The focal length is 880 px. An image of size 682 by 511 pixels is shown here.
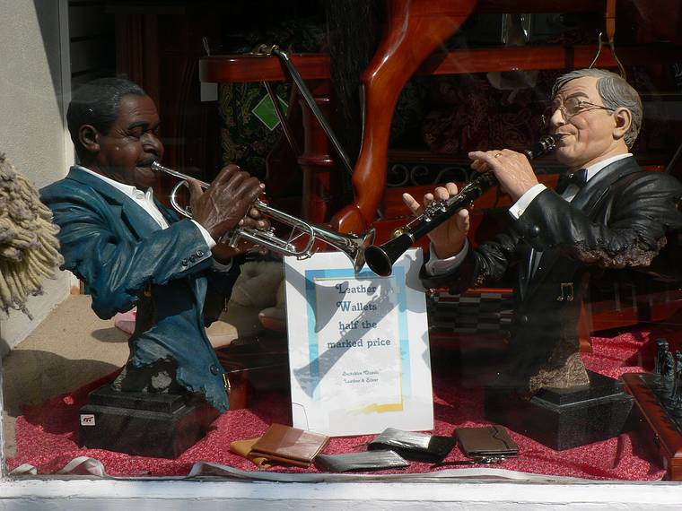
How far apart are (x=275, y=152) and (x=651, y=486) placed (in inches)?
55.1

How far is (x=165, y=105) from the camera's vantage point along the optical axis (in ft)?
8.10

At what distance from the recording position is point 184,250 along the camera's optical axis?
2.30 m

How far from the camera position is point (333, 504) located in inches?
92.7

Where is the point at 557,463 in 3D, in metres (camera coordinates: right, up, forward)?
(0.60, -0.58, 2.45)

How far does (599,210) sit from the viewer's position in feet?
7.95

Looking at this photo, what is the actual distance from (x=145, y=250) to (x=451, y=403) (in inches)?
41.8

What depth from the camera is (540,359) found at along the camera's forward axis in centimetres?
256

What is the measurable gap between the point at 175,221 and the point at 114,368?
0.49 metres

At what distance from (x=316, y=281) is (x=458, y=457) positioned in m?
0.64

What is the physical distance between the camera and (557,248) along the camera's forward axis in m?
2.40

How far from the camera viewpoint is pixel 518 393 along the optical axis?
2586 millimetres

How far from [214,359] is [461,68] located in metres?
1.13

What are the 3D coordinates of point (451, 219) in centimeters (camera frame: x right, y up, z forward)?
(32, 10, 252)

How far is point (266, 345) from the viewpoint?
2.80 metres

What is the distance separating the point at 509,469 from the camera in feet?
7.91

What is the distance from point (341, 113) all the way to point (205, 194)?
517mm

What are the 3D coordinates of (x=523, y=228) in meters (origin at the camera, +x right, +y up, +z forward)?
(0.49, 0.07, 2.36)
